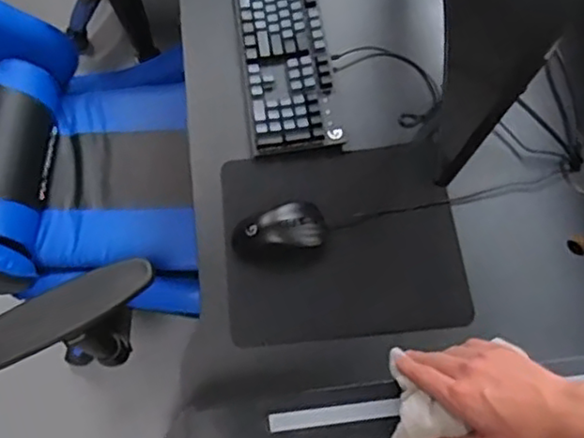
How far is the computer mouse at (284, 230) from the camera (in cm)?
83.7
